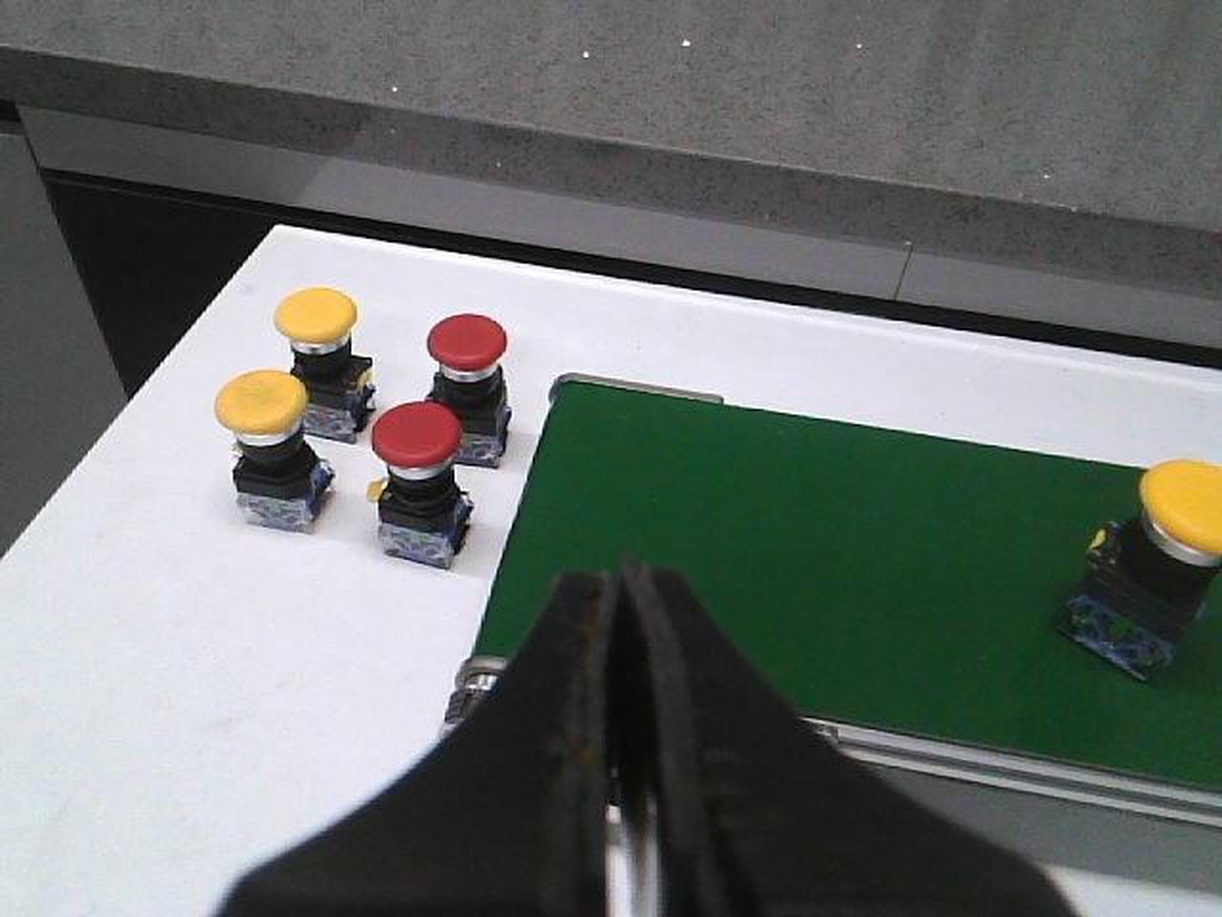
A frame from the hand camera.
If you cut out the red button seen at (464, 342) and the yellow button seen at (1180, 491) and pasted them in a row reversing their left-to-right order, which would be leftmost, the red button seen at (464, 342) or the yellow button seen at (1180, 491)?
[A] the red button [B] the yellow button
=> B
A tray lid slides in from the camera's right side. Which is hidden first: the red button seen at (464, 342) or the yellow button seen at (1180, 491)?
[A] the red button [B] the yellow button
=> B
Printing this photo line by line beginning at the top, would the yellow button seen at (1180, 491) start printing later than the red button seen at (464, 342)?
[A] no [B] yes
=> B
If you pan a magnifier upward starting at the photo's bottom edge, which of the yellow button seen at (1180, 491) or the red button seen at (464, 342) does it pass over first?
[A] the red button [B] the yellow button
=> B
